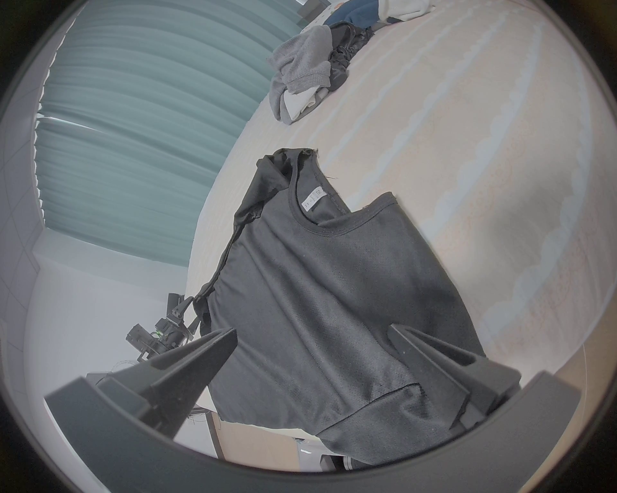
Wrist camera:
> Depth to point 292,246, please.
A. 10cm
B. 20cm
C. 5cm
B
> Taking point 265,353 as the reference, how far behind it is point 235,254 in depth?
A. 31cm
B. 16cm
B
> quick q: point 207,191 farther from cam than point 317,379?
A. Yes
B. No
A
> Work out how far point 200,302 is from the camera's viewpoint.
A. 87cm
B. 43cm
B
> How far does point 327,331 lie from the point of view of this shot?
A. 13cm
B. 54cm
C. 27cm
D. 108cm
A
